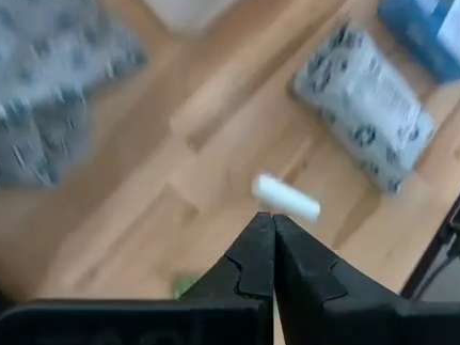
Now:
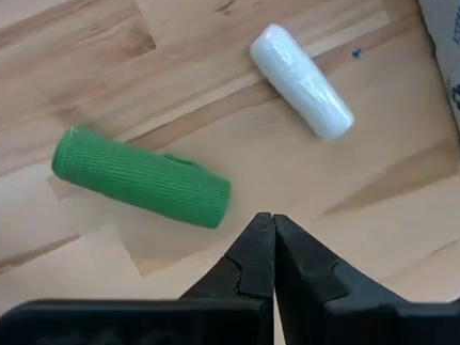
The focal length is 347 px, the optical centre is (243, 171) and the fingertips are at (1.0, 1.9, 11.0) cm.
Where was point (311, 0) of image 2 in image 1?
[270, 147]
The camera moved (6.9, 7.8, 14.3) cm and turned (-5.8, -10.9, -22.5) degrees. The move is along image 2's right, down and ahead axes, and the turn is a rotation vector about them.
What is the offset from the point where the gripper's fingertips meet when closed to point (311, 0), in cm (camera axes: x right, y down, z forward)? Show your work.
In image 1: (270, 147)
Lens distortion: small
Corrected for the turn = (270, 147) rotated by (5.8, 10.9, 22.5) degrees = (352, 137)
Parallax in y = 137 - 0 = 137 px
Pixels from centre = 137 - 171 = -34 px
Depth = (focal length × move down - pixels from centre × move ahead) / parallax = (347 × 7.8 - (-34) × 14.3) / 137 = (2706.6 - (-486.2)) / 137 = 3192.8 / 137 = 23.3 cm
Right of the camera = (x - centre x) × depth / focal length = (311 - 243) × 23.3 / 347 = 4.6 cm
Down from the camera = (y - centre y) × depth / focal length = (0 - 171) × 23.3 / 347 = -11.5 cm
From the fingertips = (right, down, depth) - fingertips = (4.6, -11.5, 23.3) - (1.0, 1.9, 11.0) = (3.6, -13.4, 12.3) cm
Would the fingertips close on that exact spot? no
